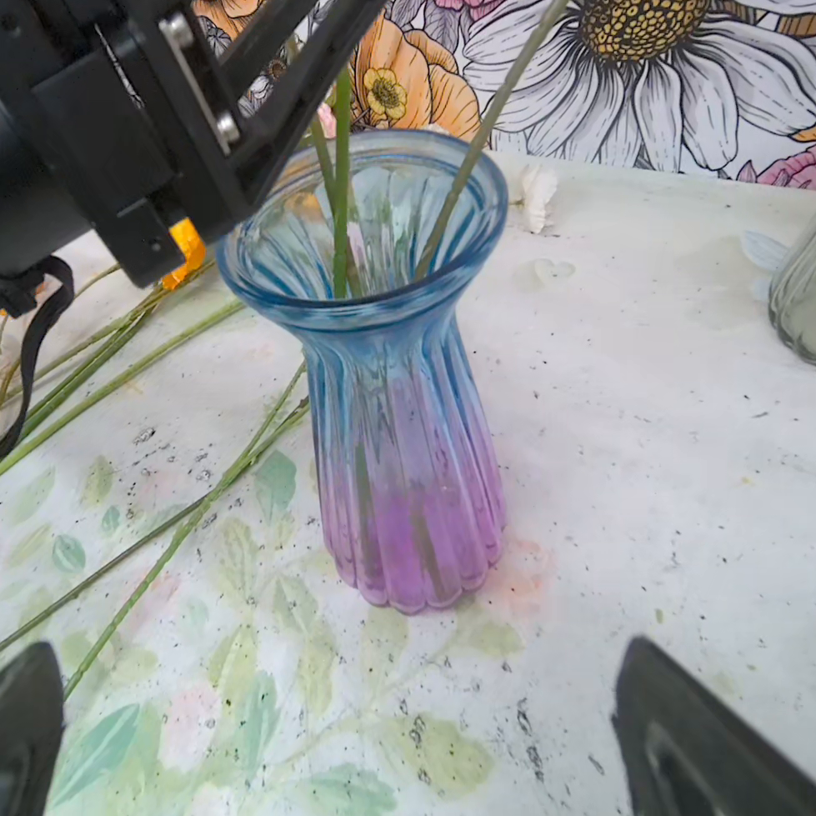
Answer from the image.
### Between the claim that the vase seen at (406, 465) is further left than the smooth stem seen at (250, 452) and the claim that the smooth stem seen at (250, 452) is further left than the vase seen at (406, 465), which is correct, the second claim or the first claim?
The second claim.

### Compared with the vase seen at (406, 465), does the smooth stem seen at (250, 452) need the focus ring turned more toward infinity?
Yes.

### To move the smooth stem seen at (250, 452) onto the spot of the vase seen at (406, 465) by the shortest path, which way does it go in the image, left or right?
Right.

